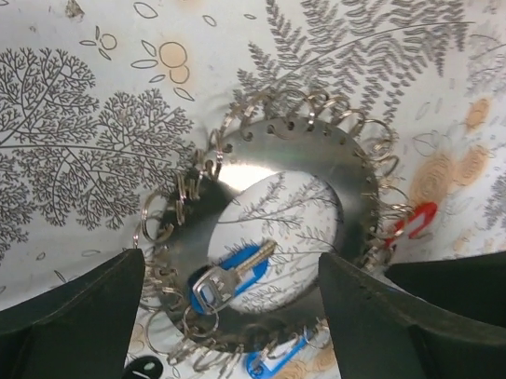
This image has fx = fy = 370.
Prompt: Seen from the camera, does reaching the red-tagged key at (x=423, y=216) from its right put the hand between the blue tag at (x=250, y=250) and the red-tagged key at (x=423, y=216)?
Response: no

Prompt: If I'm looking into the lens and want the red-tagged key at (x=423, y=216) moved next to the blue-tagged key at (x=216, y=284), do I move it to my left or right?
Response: right

